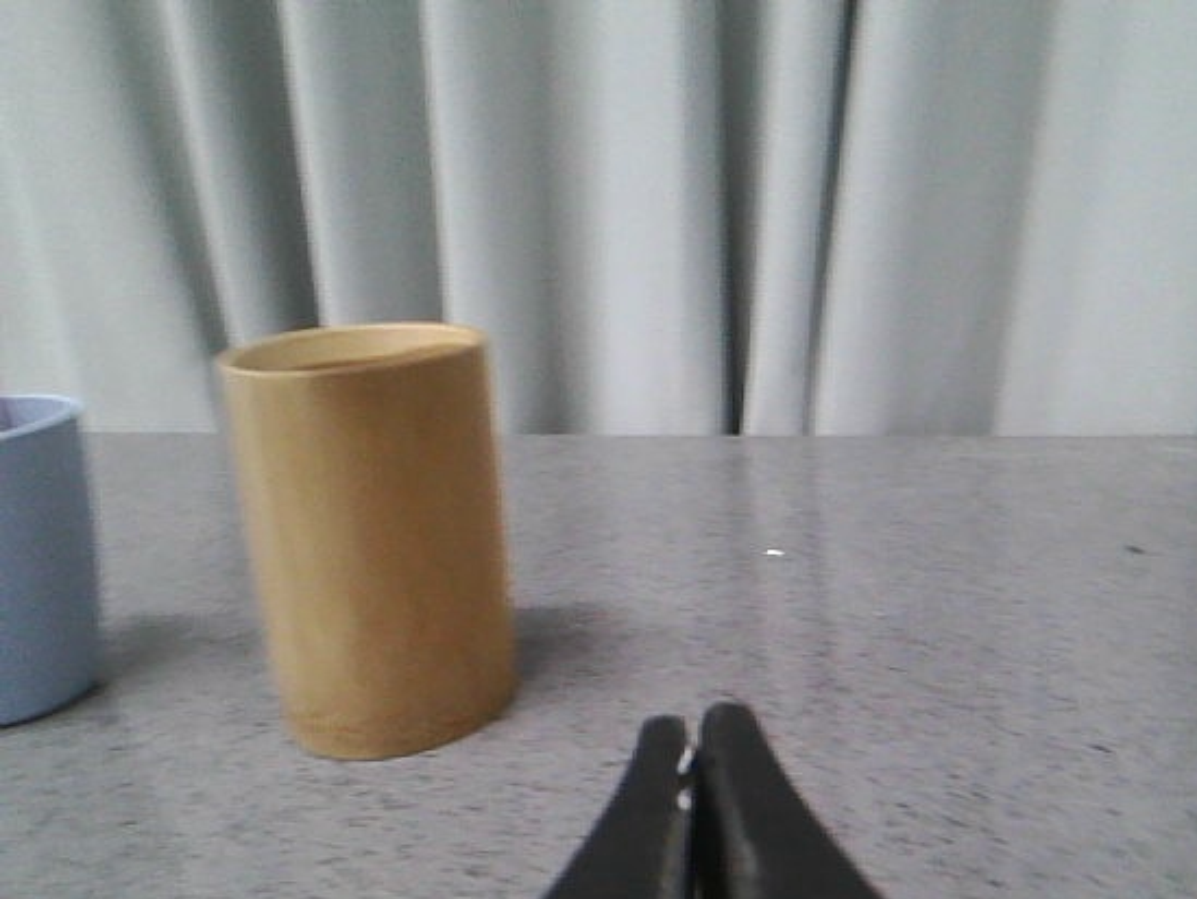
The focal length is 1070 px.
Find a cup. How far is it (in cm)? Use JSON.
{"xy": [360, 426], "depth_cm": 30.9}
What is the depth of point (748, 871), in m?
0.080
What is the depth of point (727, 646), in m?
0.412
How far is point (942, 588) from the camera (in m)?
0.455
